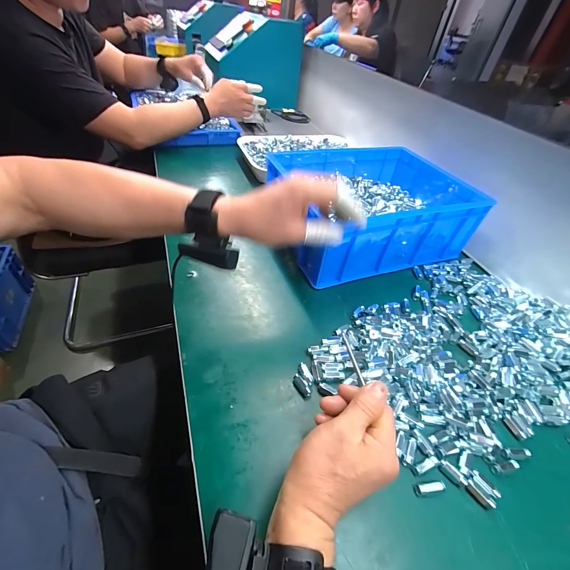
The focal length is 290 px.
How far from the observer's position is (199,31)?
149.1cm

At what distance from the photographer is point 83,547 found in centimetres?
32.9

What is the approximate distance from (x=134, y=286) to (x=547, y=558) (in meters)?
1.462

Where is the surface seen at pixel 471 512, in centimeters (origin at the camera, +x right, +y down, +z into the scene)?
(18.1, 22.1, 28.2)

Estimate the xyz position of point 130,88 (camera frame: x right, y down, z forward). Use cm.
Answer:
(-53.6, -68.3, 101.1)

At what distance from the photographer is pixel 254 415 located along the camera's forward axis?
1.077ft

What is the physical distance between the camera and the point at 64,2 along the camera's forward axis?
64.3cm

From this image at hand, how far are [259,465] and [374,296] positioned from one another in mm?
300

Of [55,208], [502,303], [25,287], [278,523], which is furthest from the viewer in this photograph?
[25,287]

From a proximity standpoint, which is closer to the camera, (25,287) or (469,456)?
(469,456)

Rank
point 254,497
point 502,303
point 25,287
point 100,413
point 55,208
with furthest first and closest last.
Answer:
point 25,287 > point 502,303 > point 100,413 > point 55,208 > point 254,497

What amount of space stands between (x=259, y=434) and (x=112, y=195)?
301 millimetres

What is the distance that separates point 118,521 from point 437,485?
1.285ft

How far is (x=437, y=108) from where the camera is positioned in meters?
0.637

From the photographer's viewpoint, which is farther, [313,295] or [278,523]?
[313,295]

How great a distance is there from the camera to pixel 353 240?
1.405ft

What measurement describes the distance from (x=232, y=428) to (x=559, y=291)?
1.842 feet

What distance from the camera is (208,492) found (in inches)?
10.69

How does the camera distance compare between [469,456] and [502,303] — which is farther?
[502,303]

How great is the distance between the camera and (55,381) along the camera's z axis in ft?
1.477

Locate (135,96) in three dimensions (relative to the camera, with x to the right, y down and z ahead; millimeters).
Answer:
(-518, -654, 1010)

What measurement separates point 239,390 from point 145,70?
1110 millimetres

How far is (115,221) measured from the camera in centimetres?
32.3
